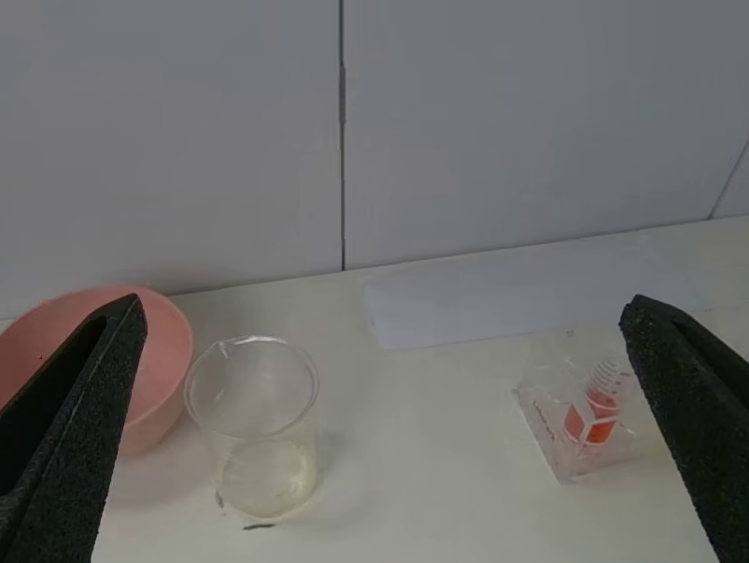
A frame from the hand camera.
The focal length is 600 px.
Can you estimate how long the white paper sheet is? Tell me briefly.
30.2 cm, roughly.
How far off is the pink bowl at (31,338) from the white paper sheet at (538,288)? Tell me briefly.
It's about 43.9 cm.
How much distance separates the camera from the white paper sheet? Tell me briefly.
Its depth is about 56.6 cm.
